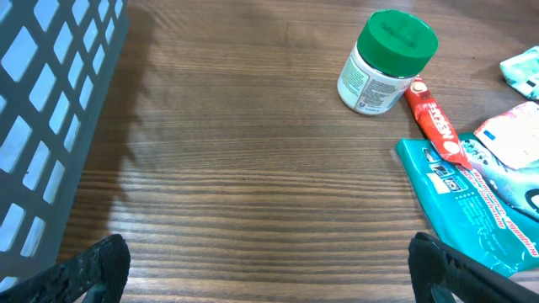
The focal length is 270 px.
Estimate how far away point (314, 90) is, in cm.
30.6
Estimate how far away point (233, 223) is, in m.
0.221
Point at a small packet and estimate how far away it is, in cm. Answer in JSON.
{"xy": [508, 134], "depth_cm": 27.0}
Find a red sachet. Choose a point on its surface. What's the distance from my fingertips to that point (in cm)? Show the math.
Where the fingertips would meet: at (268, 248), depth ≈ 9.5 cm
Red sachet: at (429, 114), depth ≈ 29.0 cm
Ahead = object depth - fingertip depth = 29.0 - 9.5 = 19.5 cm
Right of the fingertips ≈ 17.1 cm
Down from the fingertips ≈ -7.3 cm
Total distance = sqrt(ahead^2 + right^2 + down^2) = sqrt(19.5^2 + 17.1^2 + (-7.3)^2) = 26.9 cm
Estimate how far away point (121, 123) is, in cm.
25.3
